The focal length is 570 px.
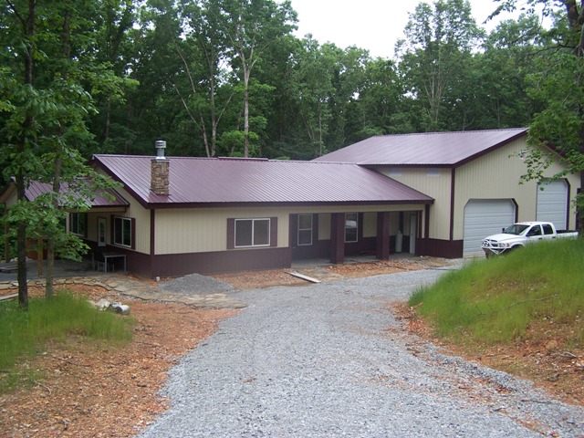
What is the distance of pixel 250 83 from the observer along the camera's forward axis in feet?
130

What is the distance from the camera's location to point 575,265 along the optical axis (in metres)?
10.8

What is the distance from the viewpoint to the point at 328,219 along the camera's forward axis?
24.8 m

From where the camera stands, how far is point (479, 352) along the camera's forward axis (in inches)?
369

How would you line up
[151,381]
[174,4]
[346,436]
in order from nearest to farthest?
[346,436]
[151,381]
[174,4]

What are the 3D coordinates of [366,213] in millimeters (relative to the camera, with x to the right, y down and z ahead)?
(3372, -269, 25906)

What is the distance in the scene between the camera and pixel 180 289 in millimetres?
16953

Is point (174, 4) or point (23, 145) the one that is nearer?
point (23, 145)

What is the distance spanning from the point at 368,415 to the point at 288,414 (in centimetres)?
90

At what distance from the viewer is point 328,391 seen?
24.0ft

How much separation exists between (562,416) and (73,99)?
9053 mm

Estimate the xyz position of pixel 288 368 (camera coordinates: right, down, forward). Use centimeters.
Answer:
(-5, 221, 847)

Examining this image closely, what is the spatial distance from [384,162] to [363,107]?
23.7 meters

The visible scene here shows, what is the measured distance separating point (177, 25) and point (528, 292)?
32570 mm

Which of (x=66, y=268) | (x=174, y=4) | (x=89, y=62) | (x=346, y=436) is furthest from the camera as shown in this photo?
(x=174, y=4)

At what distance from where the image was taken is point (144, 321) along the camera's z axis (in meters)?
12.1

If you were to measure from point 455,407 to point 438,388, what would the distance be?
32.0 inches

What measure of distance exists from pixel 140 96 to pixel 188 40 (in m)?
5.22

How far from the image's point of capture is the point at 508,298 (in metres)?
10.8

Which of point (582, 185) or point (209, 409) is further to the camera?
point (582, 185)

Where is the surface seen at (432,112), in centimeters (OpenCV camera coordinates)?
(1226, -930, 5000)

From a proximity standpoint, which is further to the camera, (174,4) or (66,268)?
(174,4)

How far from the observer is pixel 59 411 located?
254 inches
